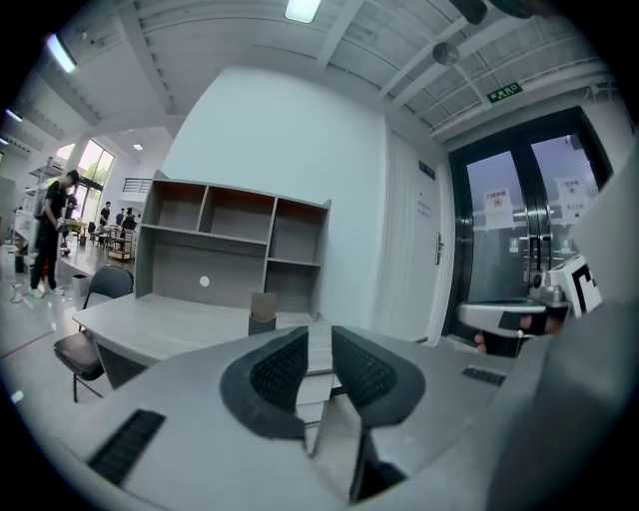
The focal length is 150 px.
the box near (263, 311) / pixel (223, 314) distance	27.5 cm
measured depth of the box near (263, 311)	45.4 cm
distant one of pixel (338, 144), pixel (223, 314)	pixel (338, 144)
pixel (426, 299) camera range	126.1 cm
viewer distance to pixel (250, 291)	69.5 cm
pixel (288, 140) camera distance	74.6 cm
